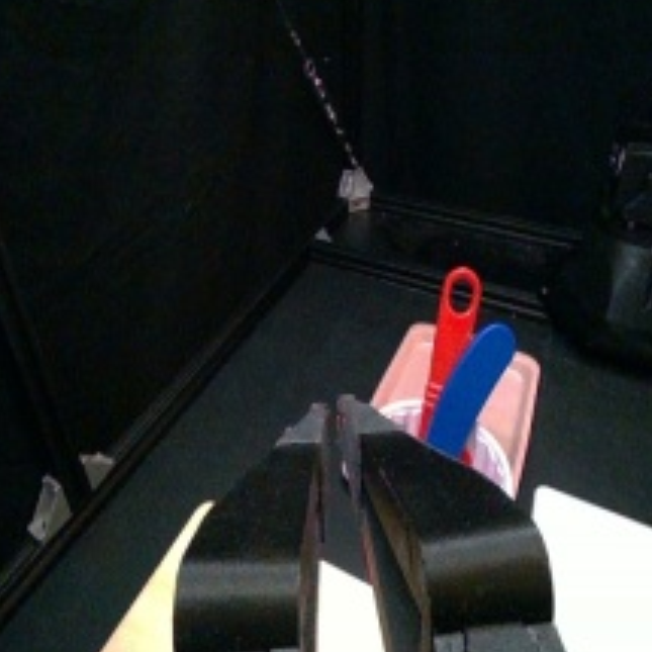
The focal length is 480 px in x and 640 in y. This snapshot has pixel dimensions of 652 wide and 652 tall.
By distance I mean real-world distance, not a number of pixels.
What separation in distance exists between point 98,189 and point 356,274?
1.232ft

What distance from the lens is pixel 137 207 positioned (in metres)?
0.433

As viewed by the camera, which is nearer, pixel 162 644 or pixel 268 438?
pixel 162 644

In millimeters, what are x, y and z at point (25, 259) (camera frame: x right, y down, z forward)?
(-220, -37, 346)

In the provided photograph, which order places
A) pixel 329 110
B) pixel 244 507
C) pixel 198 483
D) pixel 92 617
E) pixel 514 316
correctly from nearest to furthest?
pixel 244 507 → pixel 92 617 → pixel 198 483 → pixel 514 316 → pixel 329 110

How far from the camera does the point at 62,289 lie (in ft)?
1.240

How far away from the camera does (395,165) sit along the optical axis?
2.747 ft

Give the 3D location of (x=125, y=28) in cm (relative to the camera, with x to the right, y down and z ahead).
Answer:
(-16.4, -18.2, 39.1)

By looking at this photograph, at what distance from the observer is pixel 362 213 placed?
0.831 meters

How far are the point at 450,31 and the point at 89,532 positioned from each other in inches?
27.17

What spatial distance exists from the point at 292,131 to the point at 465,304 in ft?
0.950

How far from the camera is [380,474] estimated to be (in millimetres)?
97

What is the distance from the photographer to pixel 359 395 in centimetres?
51.4

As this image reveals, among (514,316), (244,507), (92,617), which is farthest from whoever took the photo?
(514,316)

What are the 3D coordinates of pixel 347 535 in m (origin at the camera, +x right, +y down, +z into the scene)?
(0.018, 0.134, 0.398)

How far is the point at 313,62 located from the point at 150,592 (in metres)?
0.572

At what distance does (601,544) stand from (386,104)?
2.003 feet

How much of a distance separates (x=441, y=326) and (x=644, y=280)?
1.073 feet

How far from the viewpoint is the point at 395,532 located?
0.088 meters

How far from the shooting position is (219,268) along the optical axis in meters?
0.555

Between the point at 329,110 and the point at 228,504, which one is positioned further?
the point at 329,110

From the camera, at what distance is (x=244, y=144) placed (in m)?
0.556

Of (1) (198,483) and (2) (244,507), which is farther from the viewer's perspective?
(1) (198,483)
